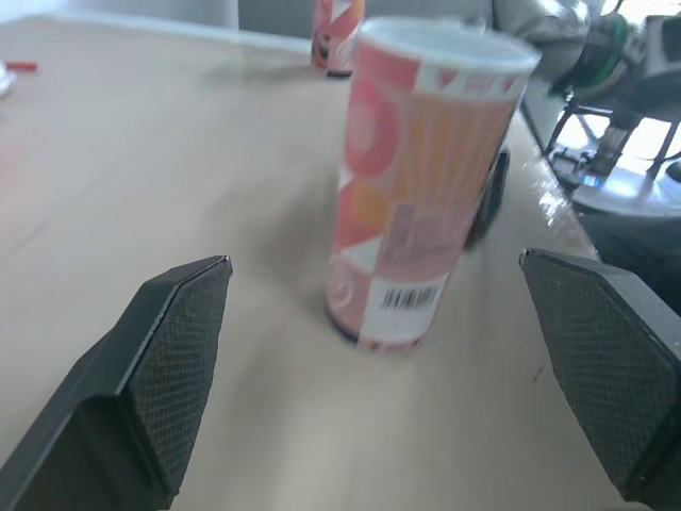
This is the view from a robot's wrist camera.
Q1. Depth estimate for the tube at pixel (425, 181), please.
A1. 154 mm.

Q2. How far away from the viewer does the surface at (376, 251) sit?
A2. 176 mm.

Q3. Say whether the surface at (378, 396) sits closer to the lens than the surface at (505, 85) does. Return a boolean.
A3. False

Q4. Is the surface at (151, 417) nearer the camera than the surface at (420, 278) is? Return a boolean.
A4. True

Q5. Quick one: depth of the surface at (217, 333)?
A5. 92 mm.

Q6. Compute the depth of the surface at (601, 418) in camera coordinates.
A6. 71 mm.

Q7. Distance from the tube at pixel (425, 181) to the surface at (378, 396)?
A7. 97 mm.

